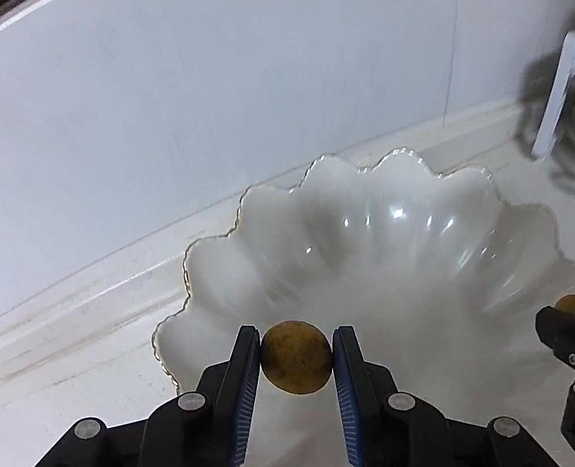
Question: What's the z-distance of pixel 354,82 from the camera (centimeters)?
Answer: 24.7 centimeters

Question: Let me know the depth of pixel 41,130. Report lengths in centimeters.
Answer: 16.4 centimeters

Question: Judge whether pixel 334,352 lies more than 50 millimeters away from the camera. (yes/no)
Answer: Yes

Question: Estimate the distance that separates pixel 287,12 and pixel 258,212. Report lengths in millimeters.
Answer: 141 millimeters

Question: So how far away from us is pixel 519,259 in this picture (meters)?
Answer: 0.220 meters

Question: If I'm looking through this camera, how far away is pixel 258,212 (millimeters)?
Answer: 255 millimeters

